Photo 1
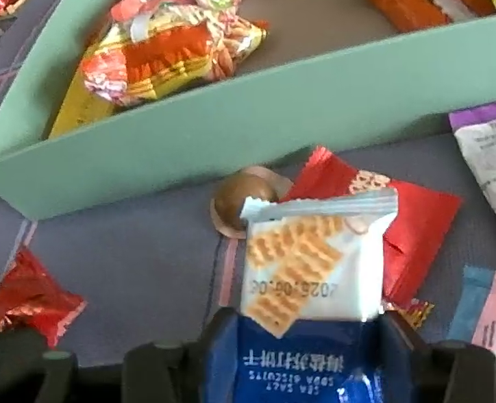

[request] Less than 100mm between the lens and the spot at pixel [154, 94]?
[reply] no
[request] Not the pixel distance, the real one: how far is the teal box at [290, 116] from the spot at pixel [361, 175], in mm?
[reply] 42
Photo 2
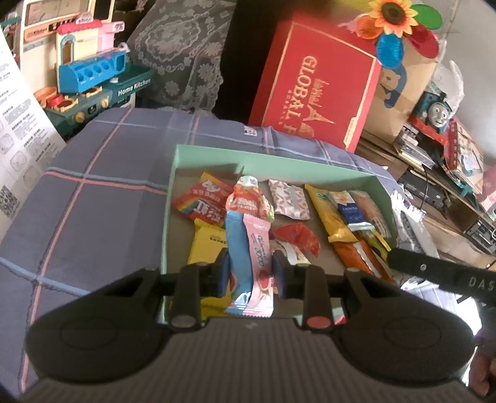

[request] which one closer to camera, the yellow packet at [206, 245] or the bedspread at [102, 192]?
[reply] yellow packet
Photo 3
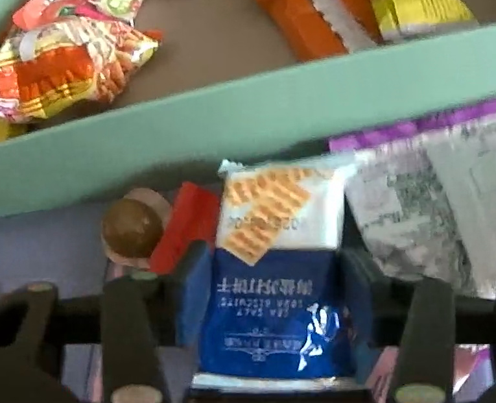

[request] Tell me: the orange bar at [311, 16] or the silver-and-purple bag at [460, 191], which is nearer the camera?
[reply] silver-and-purple bag
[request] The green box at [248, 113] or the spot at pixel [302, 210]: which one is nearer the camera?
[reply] spot at pixel [302, 210]
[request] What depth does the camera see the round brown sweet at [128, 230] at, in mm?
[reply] 214
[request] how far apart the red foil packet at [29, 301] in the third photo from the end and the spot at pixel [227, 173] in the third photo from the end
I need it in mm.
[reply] 116
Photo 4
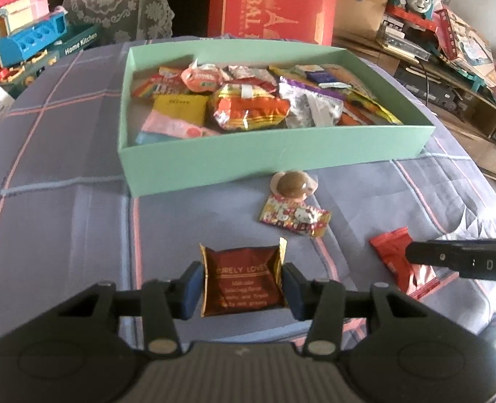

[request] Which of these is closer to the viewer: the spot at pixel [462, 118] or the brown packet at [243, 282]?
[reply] brown packet at [243, 282]
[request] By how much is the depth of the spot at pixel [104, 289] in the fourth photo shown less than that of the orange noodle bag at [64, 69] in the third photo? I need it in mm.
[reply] 129
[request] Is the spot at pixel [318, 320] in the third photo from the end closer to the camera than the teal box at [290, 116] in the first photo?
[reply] yes
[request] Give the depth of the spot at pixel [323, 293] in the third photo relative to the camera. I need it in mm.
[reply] 132
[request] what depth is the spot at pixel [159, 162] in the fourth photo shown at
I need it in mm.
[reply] 212
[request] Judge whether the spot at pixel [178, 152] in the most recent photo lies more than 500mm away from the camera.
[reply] no
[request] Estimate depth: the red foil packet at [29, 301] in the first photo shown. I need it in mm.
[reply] 215
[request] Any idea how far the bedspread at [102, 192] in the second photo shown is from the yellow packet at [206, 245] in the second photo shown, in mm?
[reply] 179
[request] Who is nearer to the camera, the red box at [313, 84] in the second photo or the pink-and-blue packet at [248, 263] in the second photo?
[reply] pink-and-blue packet
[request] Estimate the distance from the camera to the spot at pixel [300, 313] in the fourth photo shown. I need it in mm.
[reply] 97
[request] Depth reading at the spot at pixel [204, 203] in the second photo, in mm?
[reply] 291
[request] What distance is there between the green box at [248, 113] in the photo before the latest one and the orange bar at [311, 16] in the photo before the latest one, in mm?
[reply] 76
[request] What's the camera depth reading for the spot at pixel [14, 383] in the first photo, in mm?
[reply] 79
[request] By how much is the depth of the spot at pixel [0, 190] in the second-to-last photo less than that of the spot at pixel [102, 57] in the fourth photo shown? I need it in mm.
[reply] 188
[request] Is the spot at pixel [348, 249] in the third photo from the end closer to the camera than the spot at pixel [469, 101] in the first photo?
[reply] no
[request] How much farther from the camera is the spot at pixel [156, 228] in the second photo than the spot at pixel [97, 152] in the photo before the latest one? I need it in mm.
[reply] 68
